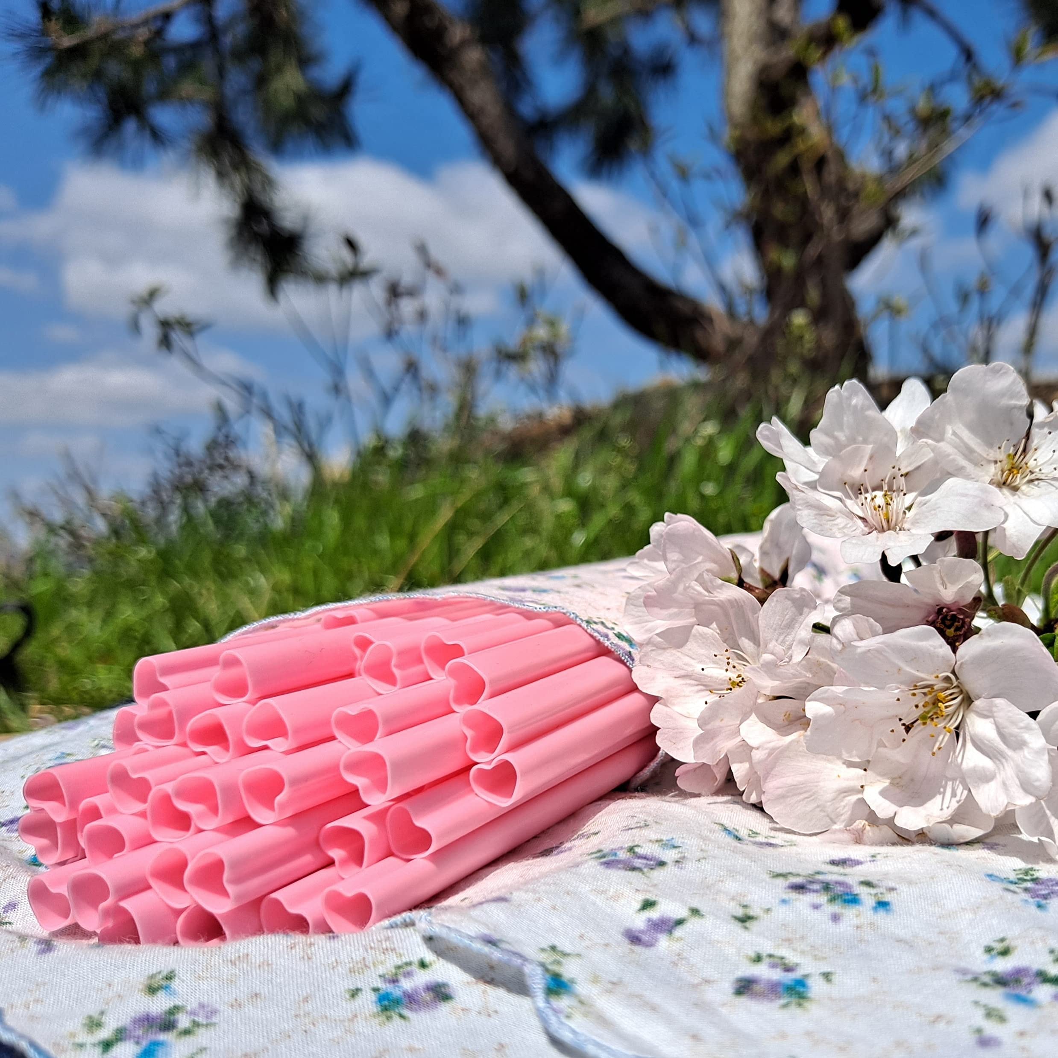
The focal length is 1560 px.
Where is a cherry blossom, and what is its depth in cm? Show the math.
Location: (919, 599)
Edges: (834, 605), (977, 595)
Size in the image = sqrt((977 - 834)^2 + (605 - 595)^2) = 143 px
True size: about 2.2 cm
Depth = focal length * true size / size in the image = 1560 * 2.2 / 143 = 24.0 cm
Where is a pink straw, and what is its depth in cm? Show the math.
Location: (473, 846)
Edges: (327, 919), (654, 751)
Size in the image = sqrt((654 - 327)^2 + (919 - 751)^2) = 368 px
True size: about 6.0 cm
Depth = focal length * true size / size in the image = 1560 * 6.0 / 368 = 25.4 cm
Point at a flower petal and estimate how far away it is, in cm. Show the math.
Location: (896, 658)
Edges: (839, 664), (950, 652)
Size in the image = sqrt((950 - 839)^2 + (664 - 652)^2) = 112 px
True size: about 1.7 cm
Depth = focal length * true size / size in the image = 1560 * 1.7 / 112 = 23.7 cm
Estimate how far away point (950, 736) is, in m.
0.236
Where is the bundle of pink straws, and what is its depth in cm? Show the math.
Location: (331, 771)
Edges: (40, 856), (628, 681)
Size in the image = sqrt((628 - 40)^2 + (856 - 681)^2) = 613 px
True size: about 10.3 cm
Depth = focal length * true size / size in the image = 1560 * 10.3 / 613 = 26.2 cm
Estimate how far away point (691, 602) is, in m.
0.264
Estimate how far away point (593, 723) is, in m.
0.274
